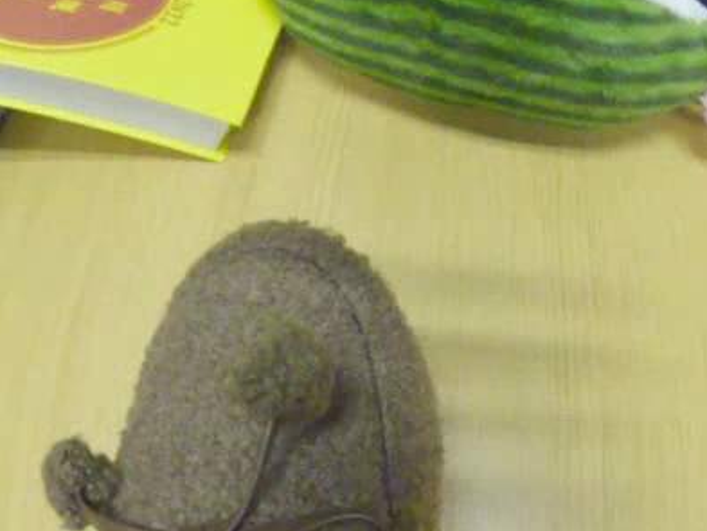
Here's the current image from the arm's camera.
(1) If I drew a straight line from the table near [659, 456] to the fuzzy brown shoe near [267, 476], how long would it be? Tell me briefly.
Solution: About 211 mm.
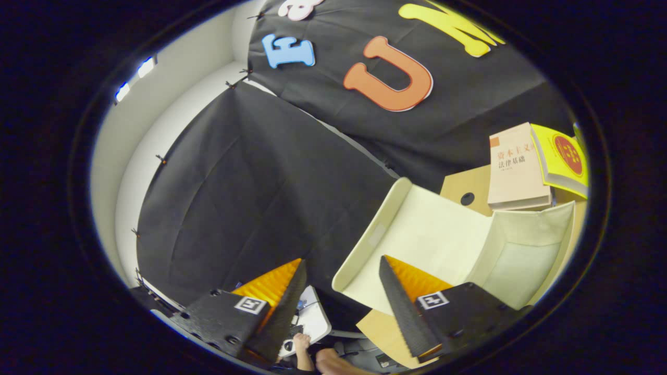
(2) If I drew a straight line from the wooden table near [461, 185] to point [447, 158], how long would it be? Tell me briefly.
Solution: About 161 mm.
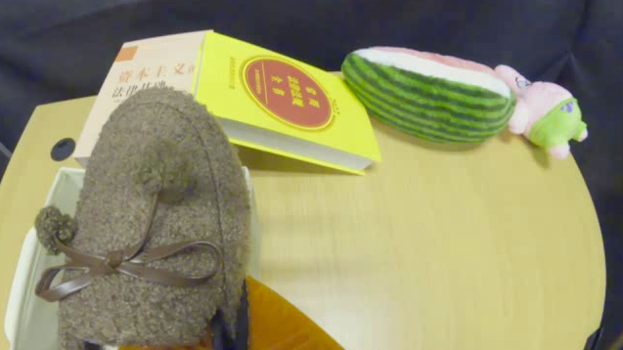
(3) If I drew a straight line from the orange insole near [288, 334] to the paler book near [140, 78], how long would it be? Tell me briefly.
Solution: About 414 mm.
